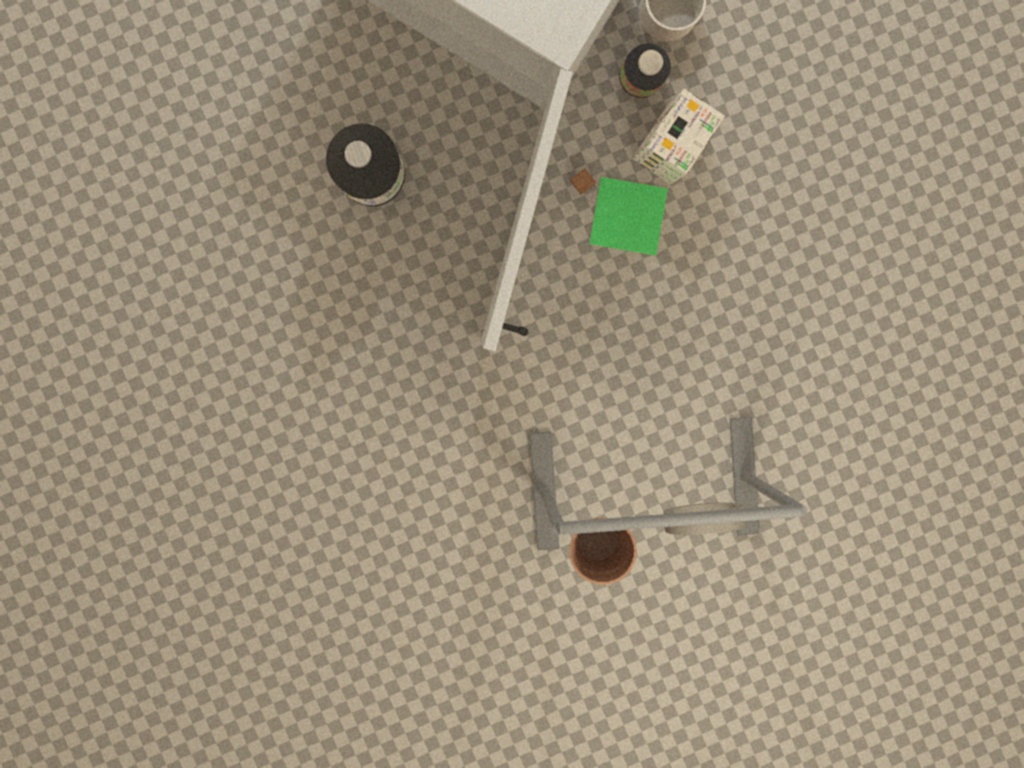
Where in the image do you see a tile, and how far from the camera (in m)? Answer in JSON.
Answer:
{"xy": [628, 216], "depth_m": 2.378}

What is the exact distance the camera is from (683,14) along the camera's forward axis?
7.769ft

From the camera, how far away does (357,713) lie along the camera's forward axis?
7.883 feet

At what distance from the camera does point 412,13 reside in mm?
2347

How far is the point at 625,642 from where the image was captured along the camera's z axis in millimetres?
2407

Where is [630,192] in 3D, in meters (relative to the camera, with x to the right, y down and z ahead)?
(0.160, -0.259, 2.377)

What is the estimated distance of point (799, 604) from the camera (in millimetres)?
2411

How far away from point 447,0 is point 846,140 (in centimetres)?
60.2

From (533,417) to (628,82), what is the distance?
467mm

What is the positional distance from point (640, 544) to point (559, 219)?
457mm

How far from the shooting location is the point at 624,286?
2.386m

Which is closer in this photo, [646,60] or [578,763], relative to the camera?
[646,60]

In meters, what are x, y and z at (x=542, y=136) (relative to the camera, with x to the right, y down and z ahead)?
(0.034, -0.274, 1.945)

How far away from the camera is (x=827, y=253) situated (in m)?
2.391

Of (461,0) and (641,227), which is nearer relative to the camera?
(461,0)

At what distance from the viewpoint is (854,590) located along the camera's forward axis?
7.913 ft

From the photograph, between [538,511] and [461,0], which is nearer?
[461,0]

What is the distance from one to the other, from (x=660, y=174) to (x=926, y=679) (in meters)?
0.785
